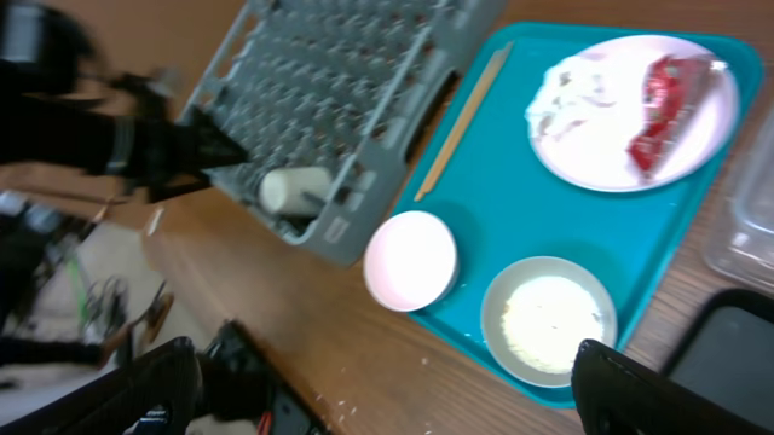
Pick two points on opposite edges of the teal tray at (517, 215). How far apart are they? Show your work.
Actual size ≈ 30.9 cm
Edges: (444, 119), (678, 242)
Apparent size = √((678 − 444)² + (242 − 119)²) = 264 px
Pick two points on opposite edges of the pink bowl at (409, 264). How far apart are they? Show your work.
Actual size ≈ 11.7 cm
Edges: (410, 212), (410, 309)
Apparent size = 309 − 212 = 97 px
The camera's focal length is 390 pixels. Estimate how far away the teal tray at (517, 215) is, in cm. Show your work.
Distance = focal length × actual size / apparent size = 390 × 30.9 / 264 = 45.6 cm
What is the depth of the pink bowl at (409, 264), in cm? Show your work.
Distance = focal length × actual size / apparent size = 390 × 11.7 / 97 = 47.0 cm
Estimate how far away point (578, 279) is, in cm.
38.9
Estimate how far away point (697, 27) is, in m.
0.422
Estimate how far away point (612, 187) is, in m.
0.403
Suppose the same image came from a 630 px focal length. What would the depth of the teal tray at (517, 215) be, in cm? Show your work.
Distance = focal length × actual size / apparent size = 630 × 30.9 / 264 = 73.7 cm
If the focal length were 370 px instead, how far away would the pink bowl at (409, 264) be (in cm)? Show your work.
Distance = focal length × actual size / apparent size = 370 × 11.7 / 97 = 44.6 cm
